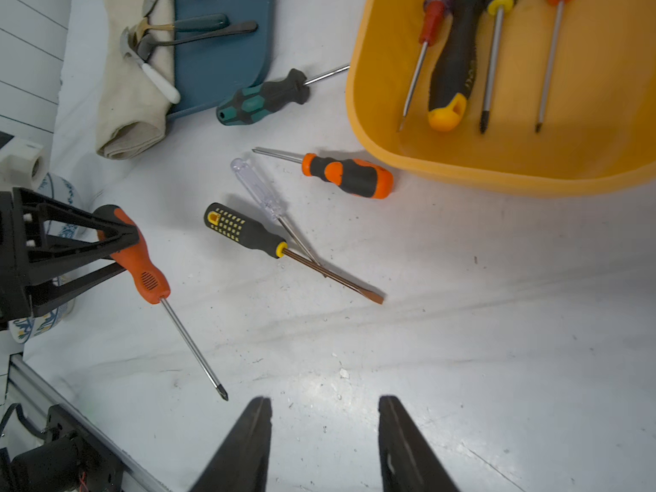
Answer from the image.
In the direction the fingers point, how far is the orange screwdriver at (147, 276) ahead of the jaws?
142 mm
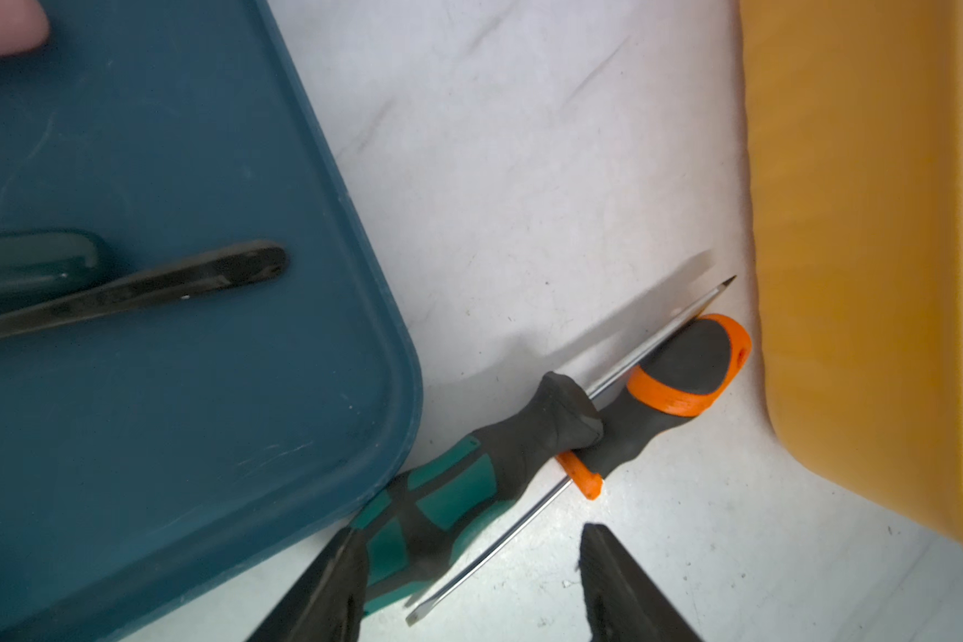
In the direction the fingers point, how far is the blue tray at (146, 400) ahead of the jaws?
24 mm
